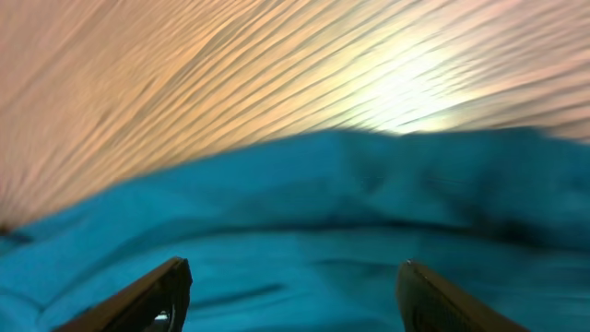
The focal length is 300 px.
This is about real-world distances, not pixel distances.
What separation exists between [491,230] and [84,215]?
36.6cm

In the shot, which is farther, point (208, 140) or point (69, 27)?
point (69, 27)

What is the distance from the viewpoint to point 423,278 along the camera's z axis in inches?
3.01

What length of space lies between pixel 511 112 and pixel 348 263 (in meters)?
0.127

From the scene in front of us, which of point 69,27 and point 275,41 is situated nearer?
point 275,41

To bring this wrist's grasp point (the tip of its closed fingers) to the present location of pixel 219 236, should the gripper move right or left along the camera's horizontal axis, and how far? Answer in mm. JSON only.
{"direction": "left", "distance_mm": 57}

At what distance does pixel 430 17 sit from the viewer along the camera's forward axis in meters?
0.175

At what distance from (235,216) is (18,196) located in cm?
36.6

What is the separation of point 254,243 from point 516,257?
15.9 cm

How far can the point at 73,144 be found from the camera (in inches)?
13.24

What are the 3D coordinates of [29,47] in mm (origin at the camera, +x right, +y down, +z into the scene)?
(-315, -140, 355)

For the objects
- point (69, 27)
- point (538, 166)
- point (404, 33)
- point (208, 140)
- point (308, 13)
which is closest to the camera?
point (538, 166)

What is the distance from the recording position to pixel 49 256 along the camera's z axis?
0.337 metres

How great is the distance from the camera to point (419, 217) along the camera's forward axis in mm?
174

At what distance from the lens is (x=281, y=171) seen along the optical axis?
21.7 centimetres

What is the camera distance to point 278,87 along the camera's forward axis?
22.1 cm

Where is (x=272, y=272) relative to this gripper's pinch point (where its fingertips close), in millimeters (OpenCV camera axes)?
(-15, 44, 125)

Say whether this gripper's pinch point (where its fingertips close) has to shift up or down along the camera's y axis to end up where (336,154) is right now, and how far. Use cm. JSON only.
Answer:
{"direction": "up", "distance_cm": 4.2}

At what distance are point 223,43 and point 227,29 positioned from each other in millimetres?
12

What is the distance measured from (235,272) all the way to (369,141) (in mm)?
146

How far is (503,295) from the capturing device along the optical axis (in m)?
0.159

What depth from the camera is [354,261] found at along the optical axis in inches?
7.28

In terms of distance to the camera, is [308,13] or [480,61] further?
[308,13]

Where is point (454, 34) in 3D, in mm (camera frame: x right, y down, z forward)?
(93, -75, 171)

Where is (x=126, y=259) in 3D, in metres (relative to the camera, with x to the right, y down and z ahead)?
(-0.158, 0.091, 0.283)

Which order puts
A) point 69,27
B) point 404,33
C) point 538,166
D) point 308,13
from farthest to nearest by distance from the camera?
point 69,27, point 308,13, point 404,33, point 538,166

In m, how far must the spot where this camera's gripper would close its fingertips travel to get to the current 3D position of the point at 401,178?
0.108
